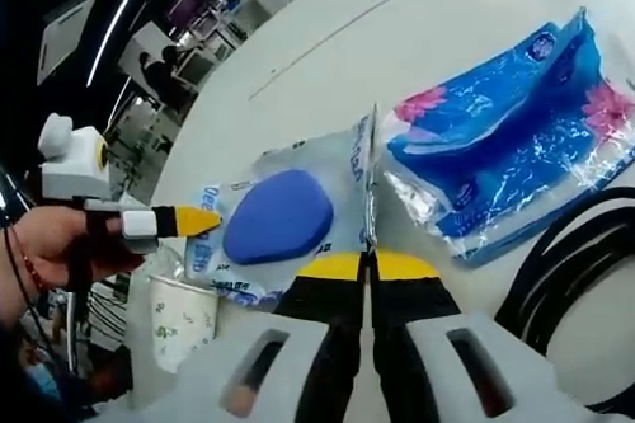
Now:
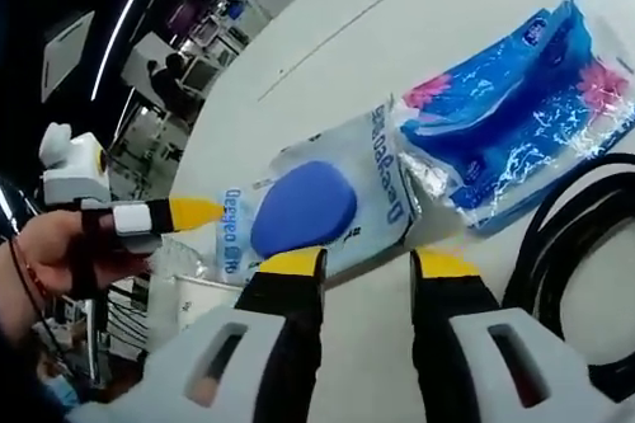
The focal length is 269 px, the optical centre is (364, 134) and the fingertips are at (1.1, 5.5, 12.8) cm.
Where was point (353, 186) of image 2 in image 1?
[331, 199]
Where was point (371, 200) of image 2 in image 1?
[346, 216]
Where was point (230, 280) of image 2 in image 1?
[196, 279]
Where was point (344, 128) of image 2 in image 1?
[329, 140]
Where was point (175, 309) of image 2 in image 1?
[149, 309]
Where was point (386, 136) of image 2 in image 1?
[362, 148]
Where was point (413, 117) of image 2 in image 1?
[402, 132]
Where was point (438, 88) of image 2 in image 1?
[432, 101]
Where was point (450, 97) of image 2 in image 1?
[444, 112]
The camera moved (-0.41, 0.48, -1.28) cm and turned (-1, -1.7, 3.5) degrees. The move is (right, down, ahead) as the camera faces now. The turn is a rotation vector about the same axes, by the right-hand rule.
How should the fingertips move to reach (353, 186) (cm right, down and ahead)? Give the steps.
In image 1: (331, 199)
Lens distortion: too large to triangulate
Depth ≈ 18.0 cm
Right of the camera = (x − centre x) × depth ÷ focal length = (353 − 364) × 18.0 ÷ 269 = -0.7 cm
Down from the camera = (y − centre y) × depth ÷ focal length = (186 − 134) × 18.0 ÷ 269 = 3.5 cm
Offset = (right, down, depth) − fingertips = (-0.7, 3.5, 18.0) − (1.1, 5.5, 12.8) = (-1.8, -2.0, 5.2) cm
Between the fingers? no
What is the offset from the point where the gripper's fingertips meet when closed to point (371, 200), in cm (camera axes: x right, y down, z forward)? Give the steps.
In image 1: (346, 216)
Lens distortion: too large to triangulate
Depth ≈ 16.2 cm
Right of the camera = (x − centre x) × depth ÷ focal length = (371 − 364) × 16.2 ÷ 269 = 0.4 cm
Down from the camera = (y − centre y) × depth ÷ focal length = (200 − 134) × 16.2 ÷ 269 = 4.0 cm
Offset = (right, down, depth) − fingertips = (0.4, 4.0, 16.2) − (1.1, 5.5, 12.8) = (-0.7, -1.5, 3.4) cm
Between the fingers? no
